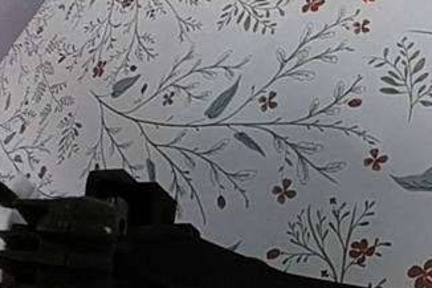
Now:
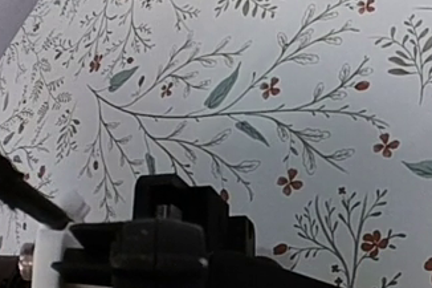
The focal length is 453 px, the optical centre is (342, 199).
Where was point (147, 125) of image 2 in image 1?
[149, 132]
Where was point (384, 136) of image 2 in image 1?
[374, 150]
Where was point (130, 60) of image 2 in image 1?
[133, 68]
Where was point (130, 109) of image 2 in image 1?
[132, 115]
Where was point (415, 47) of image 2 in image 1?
[406, 67]
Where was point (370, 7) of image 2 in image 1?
[365, 28]
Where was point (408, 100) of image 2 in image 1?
[398, 118]
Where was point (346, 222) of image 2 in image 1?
[336, 230]
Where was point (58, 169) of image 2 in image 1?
[59, 170]
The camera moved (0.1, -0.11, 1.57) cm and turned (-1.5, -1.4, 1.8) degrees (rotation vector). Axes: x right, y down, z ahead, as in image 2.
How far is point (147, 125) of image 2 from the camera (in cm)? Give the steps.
Same point in image 1: (149, 132)
Lens distortion: too large to triangulate
Depth ≈ 29.2 cm
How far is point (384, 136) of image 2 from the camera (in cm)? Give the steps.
Same point in image 1: (374, 150)
Lens distortion: small
Corrected for the turn = (374, 150) rotated by (1.5, 1.4, -1.8) degrees = (384, 137)
Parallax in y = 137 − 136 = 1 px, too small to triangulate
Depth ≈ 22.7 cm
